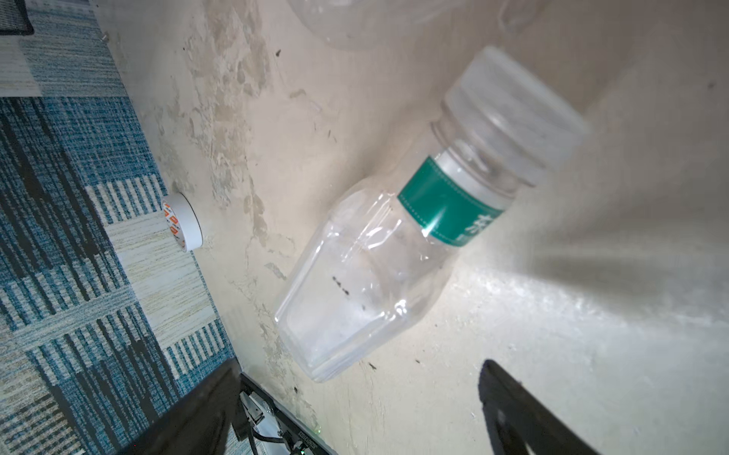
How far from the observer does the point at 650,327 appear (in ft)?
0.299

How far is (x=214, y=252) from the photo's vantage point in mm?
403

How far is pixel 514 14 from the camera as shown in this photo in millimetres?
86

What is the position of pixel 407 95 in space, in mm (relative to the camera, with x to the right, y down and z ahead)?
(22, -56, 120)

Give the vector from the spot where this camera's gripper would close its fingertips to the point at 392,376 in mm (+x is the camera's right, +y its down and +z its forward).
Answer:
(27, 64, 111)

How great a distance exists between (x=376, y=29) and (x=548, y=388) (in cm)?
18.0

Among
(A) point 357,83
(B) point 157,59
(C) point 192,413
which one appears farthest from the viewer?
(B) point 157,59

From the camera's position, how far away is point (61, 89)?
430mm

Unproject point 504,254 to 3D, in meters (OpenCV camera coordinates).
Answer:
(0.065, 0.013, 0.116)

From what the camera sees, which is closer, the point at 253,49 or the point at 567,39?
the point at 567,39

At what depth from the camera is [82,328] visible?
42.8cm

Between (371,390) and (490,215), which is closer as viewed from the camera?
(490,215)

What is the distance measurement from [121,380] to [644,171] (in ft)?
2.276

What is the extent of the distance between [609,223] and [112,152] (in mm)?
676

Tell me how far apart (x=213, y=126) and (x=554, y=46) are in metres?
0.281

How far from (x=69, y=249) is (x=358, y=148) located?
0.562 m

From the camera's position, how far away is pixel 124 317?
0.465 m

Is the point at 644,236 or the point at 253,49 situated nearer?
the point at 644,236

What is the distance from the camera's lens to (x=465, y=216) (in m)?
0.080

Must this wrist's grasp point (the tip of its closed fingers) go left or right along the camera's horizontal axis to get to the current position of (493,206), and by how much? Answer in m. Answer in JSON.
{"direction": "right", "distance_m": 0.041}

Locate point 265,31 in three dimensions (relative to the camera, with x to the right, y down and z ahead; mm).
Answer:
(-61, -117, 166)

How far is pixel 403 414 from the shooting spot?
0.706 ft

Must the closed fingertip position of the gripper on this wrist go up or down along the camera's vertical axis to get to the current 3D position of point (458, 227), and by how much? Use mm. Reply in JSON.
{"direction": "up", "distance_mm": 49}

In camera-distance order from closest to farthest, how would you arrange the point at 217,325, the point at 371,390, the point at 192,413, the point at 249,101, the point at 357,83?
the point at 192,413 < the point at 357,83 < the point at 249,101 < the point at 371,390 < the point at 217,325

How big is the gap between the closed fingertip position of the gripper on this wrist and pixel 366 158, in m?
0.101

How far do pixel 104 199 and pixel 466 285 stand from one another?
0.613m

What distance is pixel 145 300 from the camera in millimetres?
488
